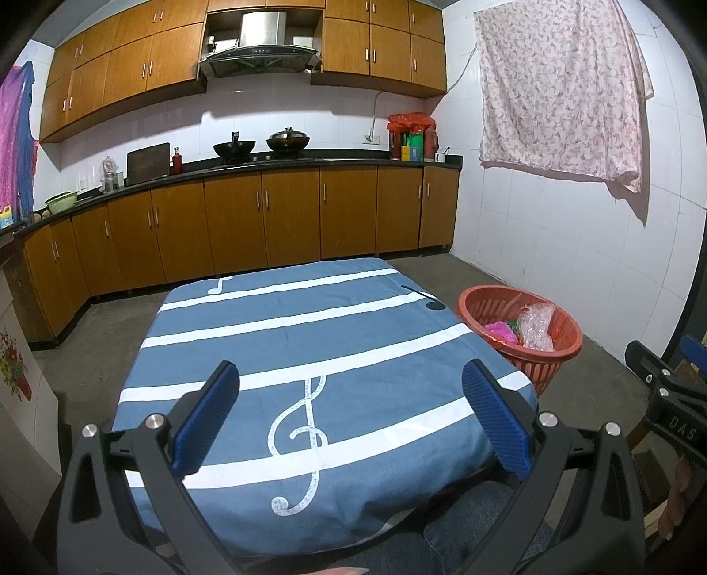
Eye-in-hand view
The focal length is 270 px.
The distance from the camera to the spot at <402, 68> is 5.3 ft.
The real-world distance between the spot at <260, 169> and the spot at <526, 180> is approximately 5.6 ft.
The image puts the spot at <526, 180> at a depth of 4.5 ft.
